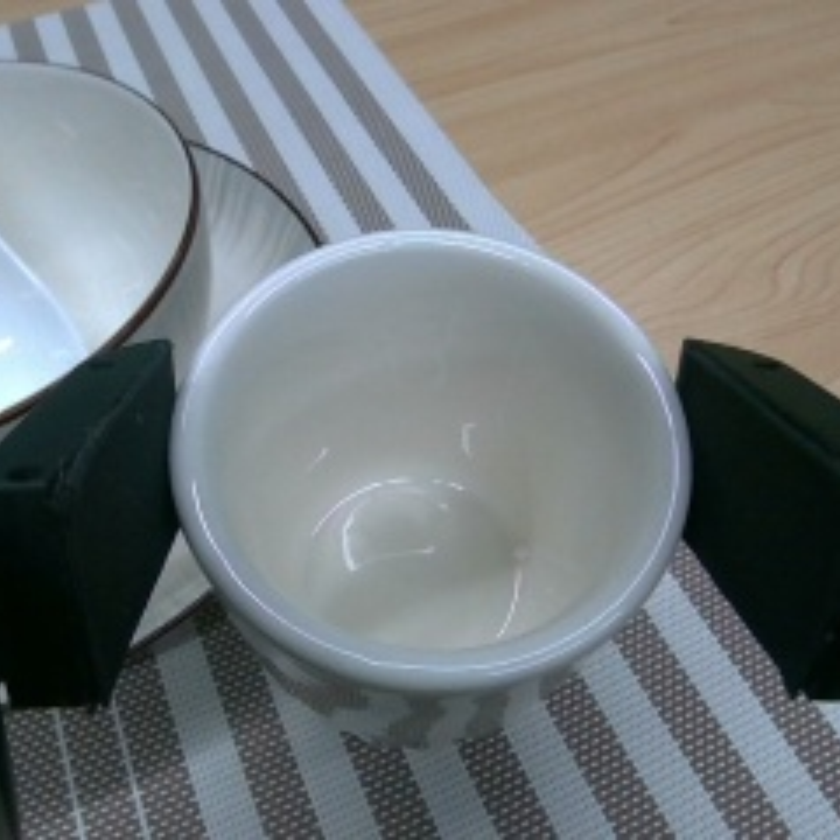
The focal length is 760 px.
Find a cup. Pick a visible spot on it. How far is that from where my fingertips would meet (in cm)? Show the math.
Where the fingertips would meet: at (415, 387), depth ~ 10.8 cm
Cup: at (428, 456), depth ~ 14.3 cm
Forward = object depth - fingertip depth = 14.3 - 10.8 = 3.5 cm
Right of the fingertips ~ 0.4 cm
Down from the fingertips ~ 1.1 cm
Straight-line distance = sqrt(forward**2 + right**2 + down**2) = sqrt(3.5**2 + 0.4**2 + 1.1**2) = 3.7 cm
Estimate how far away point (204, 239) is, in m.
0.169
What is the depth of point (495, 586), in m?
0.135
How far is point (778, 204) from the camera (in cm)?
26.4
